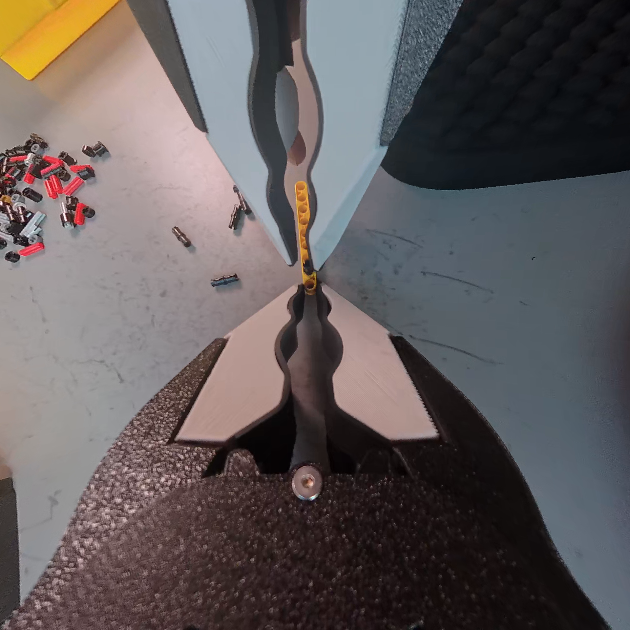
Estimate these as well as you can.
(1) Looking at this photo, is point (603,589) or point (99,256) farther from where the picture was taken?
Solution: point (99,256)
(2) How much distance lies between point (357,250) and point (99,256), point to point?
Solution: approximately 0.176 meters
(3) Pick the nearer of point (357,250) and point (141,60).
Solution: point (357,250)
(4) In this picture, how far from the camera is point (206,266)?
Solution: approximately 0.169 meters
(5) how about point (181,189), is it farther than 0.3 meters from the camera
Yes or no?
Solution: no
